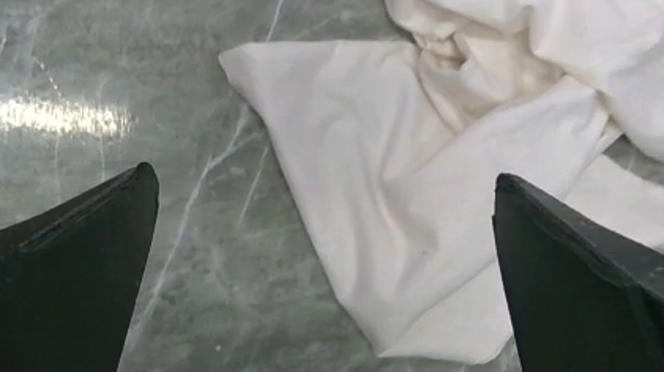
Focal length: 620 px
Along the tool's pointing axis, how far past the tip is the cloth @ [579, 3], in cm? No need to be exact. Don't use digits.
twenty-two centimetres
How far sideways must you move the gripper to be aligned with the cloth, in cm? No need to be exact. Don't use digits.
fifteen centimetres right
